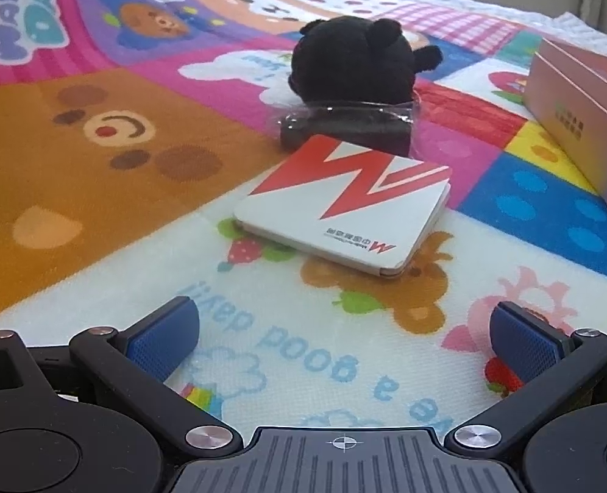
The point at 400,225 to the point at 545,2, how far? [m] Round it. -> roughly 2.42 m
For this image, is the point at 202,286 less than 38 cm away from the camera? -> yes
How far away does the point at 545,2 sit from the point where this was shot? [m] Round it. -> 1.88 m.
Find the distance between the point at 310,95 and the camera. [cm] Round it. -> Somewhere near 27 cm.
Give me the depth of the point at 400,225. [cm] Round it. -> I'd estimate 19 cm.
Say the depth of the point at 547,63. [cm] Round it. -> Looks like 33 cm.
